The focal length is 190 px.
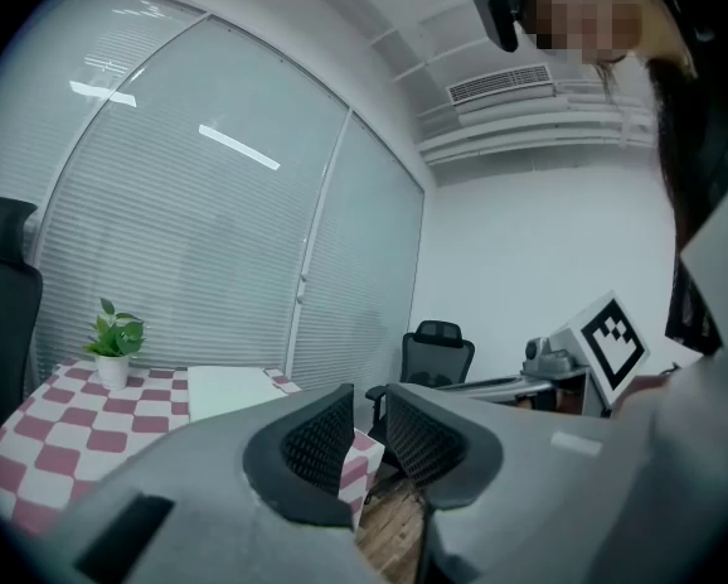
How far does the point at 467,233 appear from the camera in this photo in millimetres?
1625

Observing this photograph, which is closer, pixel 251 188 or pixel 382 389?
pixel 251 188

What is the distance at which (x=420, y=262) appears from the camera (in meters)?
1.748

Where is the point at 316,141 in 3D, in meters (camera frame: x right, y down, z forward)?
(-0.268, -0.835, 0.885)

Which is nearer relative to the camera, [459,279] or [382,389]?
[382,389]

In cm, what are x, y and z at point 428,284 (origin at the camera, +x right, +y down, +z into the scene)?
(60.5, -7.1, 171.4)

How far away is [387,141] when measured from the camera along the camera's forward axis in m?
1.309

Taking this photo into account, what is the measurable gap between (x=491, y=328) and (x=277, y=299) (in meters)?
1.533

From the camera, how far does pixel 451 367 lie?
1208 millimetres

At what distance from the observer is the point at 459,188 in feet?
5.875

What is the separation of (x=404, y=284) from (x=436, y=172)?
153.2 centimetres

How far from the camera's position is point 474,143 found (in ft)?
4.572

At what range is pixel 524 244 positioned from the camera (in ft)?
4.311

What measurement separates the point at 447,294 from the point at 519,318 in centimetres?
63.1

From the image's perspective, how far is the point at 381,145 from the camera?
128.5cm

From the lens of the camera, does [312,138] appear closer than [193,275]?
No

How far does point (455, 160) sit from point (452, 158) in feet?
1.223
